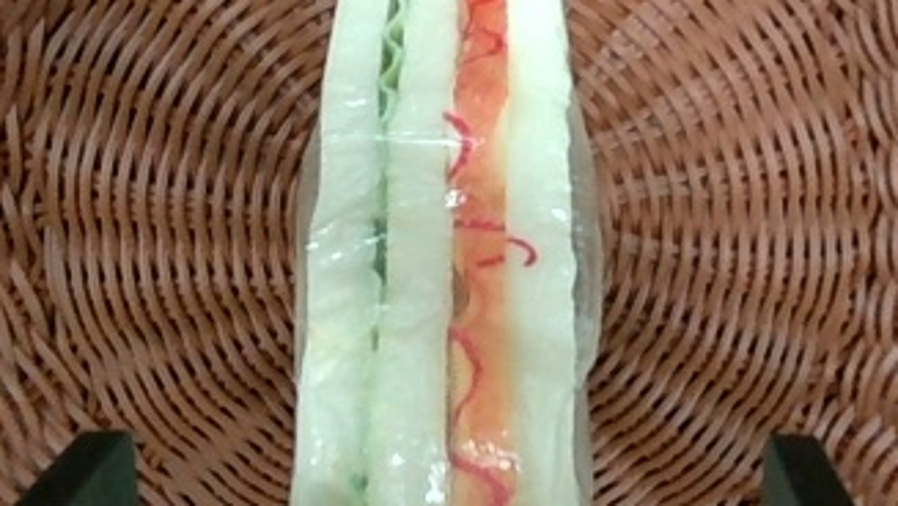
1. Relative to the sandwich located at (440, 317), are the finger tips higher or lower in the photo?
Lower
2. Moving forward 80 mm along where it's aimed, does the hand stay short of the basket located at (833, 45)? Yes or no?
Yes
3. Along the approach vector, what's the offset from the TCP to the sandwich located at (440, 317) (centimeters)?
2 cm
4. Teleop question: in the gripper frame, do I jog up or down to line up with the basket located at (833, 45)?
Up
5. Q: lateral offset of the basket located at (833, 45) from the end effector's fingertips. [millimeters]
Right: 87 mm
